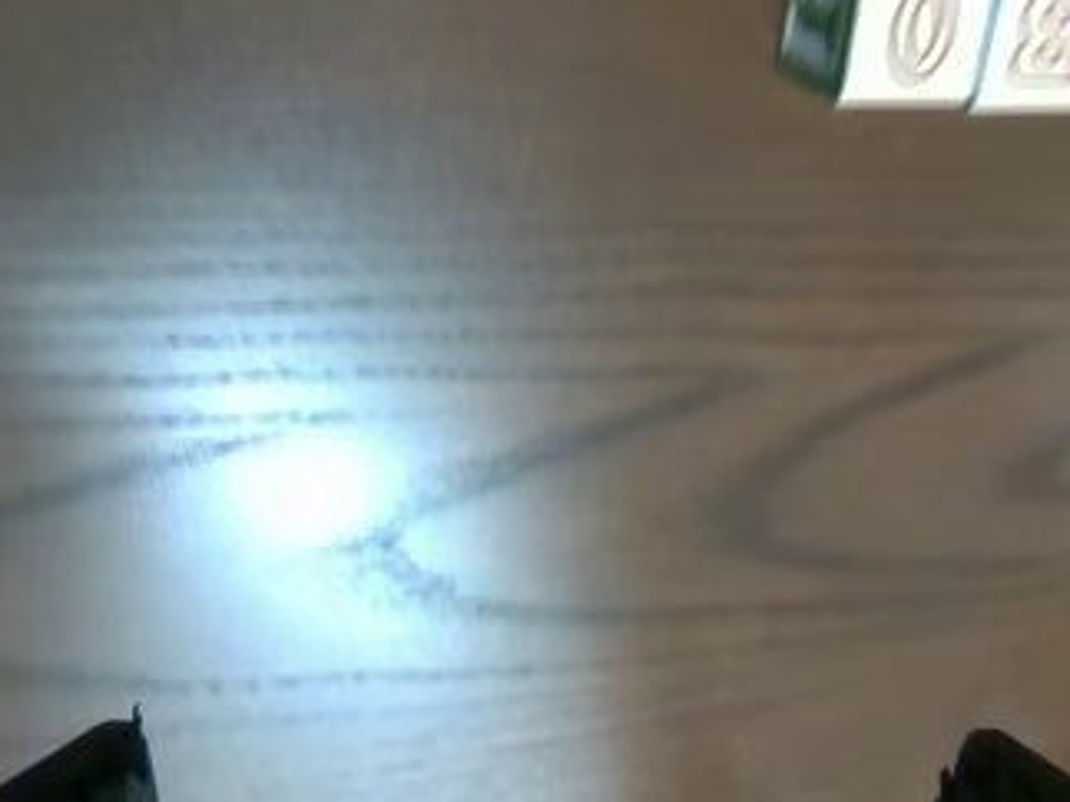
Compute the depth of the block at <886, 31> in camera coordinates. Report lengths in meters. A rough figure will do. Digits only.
0.20
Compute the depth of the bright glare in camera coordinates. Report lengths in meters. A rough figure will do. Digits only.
0.25
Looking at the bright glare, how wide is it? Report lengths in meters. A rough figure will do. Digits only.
0.04
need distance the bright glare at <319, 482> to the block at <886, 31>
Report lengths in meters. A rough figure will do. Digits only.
0.15
